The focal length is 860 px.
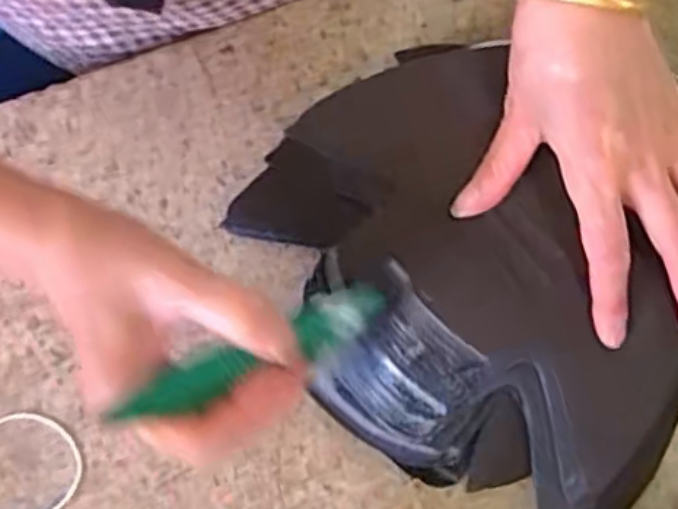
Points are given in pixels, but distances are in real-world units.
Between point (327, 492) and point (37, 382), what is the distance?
0.156 meters

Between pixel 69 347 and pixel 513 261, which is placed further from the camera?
pixel 69 347

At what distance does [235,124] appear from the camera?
0.465m

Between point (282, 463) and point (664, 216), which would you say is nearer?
point (664, 216)

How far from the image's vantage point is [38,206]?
0.356 meters

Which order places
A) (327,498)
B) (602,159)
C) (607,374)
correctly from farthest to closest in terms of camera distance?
(327,498)
(607,374)
(602,159)

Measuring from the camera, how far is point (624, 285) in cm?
35.6

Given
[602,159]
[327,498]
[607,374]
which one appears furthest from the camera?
[327,498]

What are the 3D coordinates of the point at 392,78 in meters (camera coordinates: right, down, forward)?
(0.027, -0.086, 0.416)

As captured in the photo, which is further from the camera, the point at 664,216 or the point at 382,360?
the point at 382,360

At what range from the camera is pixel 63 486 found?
1.460ft

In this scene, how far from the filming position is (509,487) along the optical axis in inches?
15.84

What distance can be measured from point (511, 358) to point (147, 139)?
8.96 inches

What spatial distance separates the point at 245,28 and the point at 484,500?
27.5cm

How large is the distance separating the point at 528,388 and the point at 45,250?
20.9cm

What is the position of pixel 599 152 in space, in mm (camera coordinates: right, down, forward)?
(104, -41, 331)

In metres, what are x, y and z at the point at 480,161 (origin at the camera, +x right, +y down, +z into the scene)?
(0.063, -0.042, 0.378)

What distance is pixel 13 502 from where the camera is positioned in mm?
448

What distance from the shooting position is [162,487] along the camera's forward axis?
43.6cm

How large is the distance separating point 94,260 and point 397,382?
13.7 centimetres

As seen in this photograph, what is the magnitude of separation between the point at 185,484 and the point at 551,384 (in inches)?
7.28

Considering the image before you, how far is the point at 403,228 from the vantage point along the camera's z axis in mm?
396

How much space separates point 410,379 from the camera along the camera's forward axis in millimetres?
383
